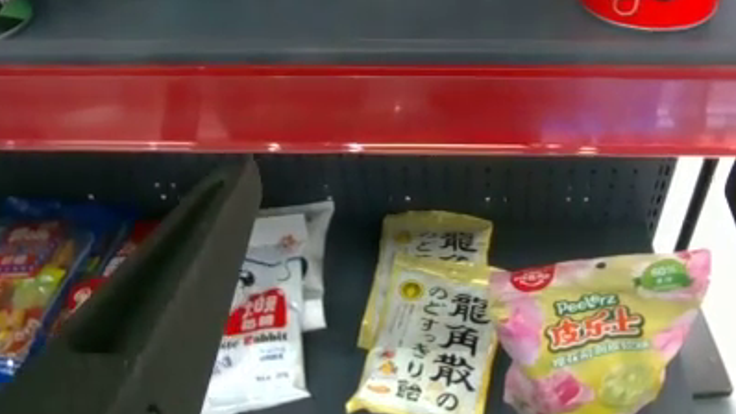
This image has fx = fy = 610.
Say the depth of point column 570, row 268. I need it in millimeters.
Estimated at 452 mm.

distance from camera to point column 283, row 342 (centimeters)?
Roughly 63.9 cm from the viewpoint.

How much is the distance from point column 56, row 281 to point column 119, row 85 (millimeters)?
The distance is about 533 mm.

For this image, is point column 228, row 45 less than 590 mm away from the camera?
yep

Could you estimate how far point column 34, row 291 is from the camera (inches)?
Looks like 28.9 in.

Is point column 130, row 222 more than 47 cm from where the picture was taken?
yep

